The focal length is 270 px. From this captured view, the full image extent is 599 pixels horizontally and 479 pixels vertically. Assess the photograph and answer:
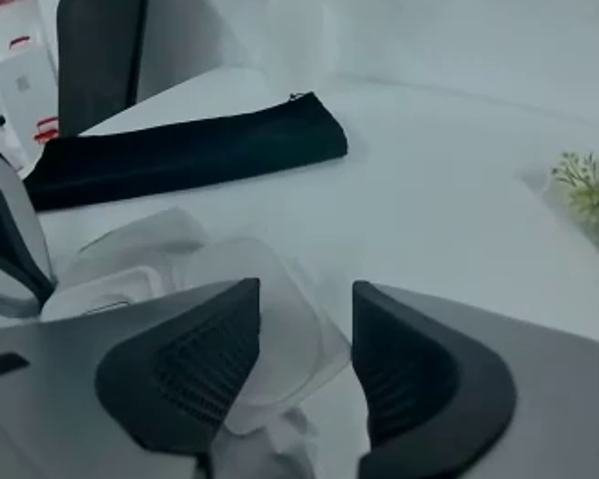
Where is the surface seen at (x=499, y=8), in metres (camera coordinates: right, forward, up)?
(0.298, 0.248, 0.312)

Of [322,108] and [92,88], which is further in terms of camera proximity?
[92,88]

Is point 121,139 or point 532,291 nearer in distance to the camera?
point 532,291

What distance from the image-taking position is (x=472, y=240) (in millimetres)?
192

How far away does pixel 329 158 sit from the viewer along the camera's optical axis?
10.00 inches

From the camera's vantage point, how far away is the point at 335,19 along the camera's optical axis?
359 mm

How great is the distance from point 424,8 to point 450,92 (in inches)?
5.71

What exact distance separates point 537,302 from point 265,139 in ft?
0.851

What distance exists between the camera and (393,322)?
0.092m

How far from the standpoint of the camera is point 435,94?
370 millimetres

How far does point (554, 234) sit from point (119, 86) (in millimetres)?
688

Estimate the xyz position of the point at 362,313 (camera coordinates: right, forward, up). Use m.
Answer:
(0.024, 0.110, -0.029)

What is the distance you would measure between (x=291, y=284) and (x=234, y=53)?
1.747 ft

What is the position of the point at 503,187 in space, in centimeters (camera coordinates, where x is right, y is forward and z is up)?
(19.5, 22.6, 3.9)

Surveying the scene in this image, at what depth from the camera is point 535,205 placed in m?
0.208

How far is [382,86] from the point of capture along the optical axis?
394 millimetres

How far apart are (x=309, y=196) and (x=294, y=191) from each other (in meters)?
0.015

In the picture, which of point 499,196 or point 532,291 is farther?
point 499,196

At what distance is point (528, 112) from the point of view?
328 millimetres

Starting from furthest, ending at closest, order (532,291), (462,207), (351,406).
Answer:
(462,207) > (532,291) > (351,406)

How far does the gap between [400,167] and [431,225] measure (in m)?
0.077

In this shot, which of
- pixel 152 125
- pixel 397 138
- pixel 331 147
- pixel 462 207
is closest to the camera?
pixel 462 207

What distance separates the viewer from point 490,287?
167 millimetres
